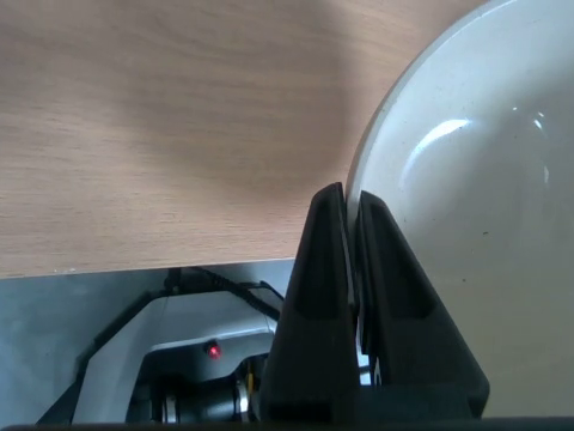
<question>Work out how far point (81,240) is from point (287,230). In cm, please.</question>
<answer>9.5</answer>
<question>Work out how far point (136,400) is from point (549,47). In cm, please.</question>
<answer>77.8</answer>
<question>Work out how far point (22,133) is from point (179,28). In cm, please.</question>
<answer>8.1</answer>
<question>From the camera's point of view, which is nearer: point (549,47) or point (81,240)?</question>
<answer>point (549,47)</answer>
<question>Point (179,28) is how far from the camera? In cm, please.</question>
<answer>18.5</answer>
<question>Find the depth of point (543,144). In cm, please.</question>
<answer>15.2</answer>
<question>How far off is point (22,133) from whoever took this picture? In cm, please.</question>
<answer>15.6</answer>
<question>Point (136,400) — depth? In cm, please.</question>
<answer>70.1</answer>
